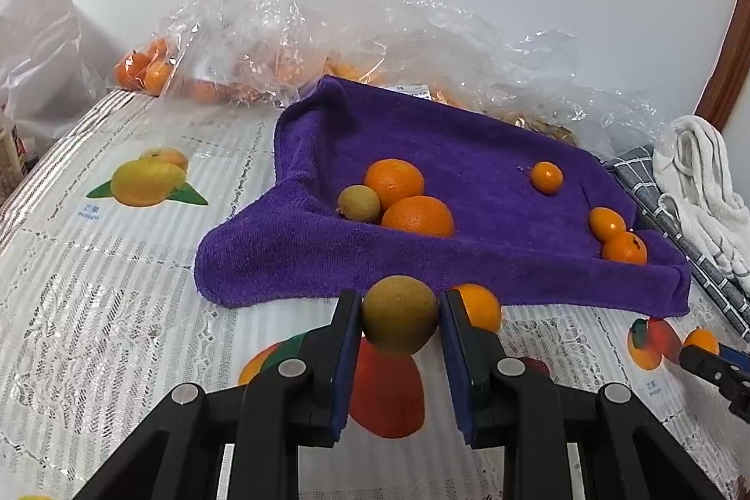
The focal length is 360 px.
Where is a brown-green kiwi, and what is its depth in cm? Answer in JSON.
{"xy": [399, 313], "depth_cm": 10.9}
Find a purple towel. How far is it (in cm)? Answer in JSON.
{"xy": [463, 253], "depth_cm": 18.3}
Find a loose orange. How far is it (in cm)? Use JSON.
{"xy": [480, 306], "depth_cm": 16.6}
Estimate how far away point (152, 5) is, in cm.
33.0
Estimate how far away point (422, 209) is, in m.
0.194
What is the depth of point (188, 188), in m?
0.204
